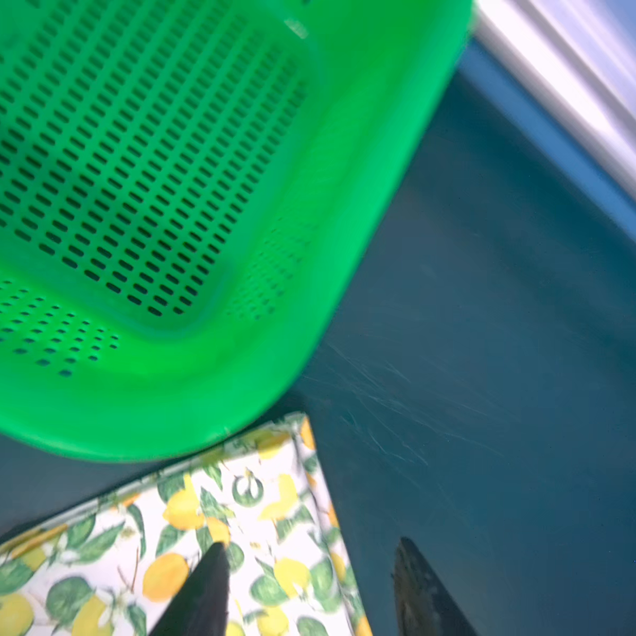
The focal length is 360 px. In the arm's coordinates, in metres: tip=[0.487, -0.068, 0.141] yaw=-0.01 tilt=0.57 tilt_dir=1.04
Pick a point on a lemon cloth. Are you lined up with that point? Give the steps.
Lemon cloth: pixel (89, 575)
Spot straight below the gripper: (250, 420)
Error right in the picture ≈ -0.083 m
Error up in the picture ≈ -0.071 m
Picture right, in the arm's axes = (cos(yaw), sin(yaw)) = (cos(-0.01), sin(-0.01)) = (1.000, -0.010)
Picture up, in the arm's axes = (-sin(yaw), cos(yaw)) = (0.010, 1.000)
Move = error right · picture right + error up · picture up = -0.083 · (1.000, -0.010) + (-0.071) · (0.010, 1.000) = (-0.084, -0.070) m
Target = tip + move = (0.487, -0.068) + (-0.084, -0.070) = (0.403, -0.138) m
Distance to move = √((-0.084)² + (-0.070)²) = 0.109 m
Lined up (within 0.02 m)? 0.109 ≥ 0.02, so no
